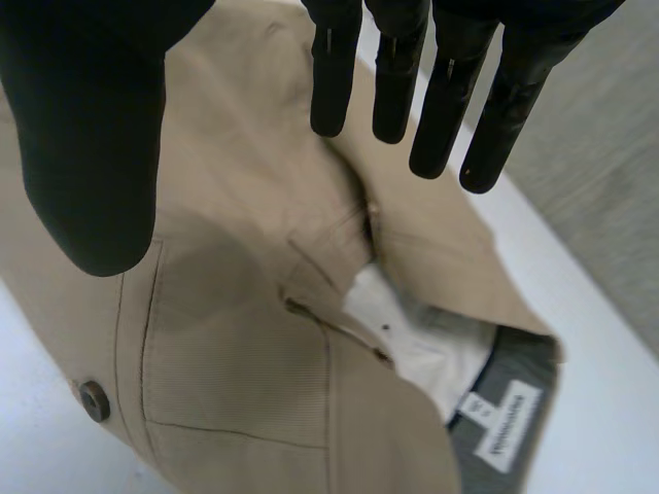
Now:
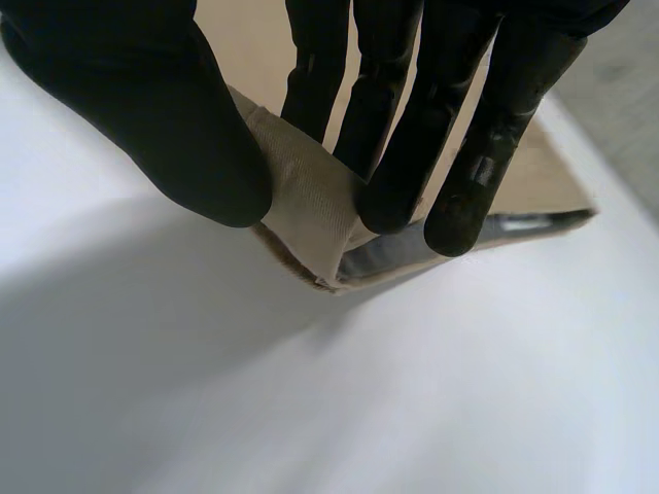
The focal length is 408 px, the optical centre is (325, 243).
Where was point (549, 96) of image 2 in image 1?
[621, 323]
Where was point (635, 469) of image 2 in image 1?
out of view
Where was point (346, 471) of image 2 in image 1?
out of view
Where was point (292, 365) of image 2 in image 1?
out of view
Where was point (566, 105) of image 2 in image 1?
[642, 335]
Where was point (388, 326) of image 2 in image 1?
out of view
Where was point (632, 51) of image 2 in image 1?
out of view
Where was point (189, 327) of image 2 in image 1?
out of view
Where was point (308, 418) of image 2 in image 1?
out of view
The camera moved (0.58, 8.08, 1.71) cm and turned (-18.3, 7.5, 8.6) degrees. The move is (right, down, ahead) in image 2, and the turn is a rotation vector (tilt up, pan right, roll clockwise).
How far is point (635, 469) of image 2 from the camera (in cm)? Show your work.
Same point in image 1: out of view, so can't triangulate
Depth by eye ≈ 26.2 cm
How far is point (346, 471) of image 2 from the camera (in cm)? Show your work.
Same point in image 1: out of view, so can't triangulate
Depth by eye ≈ 16.1 cm
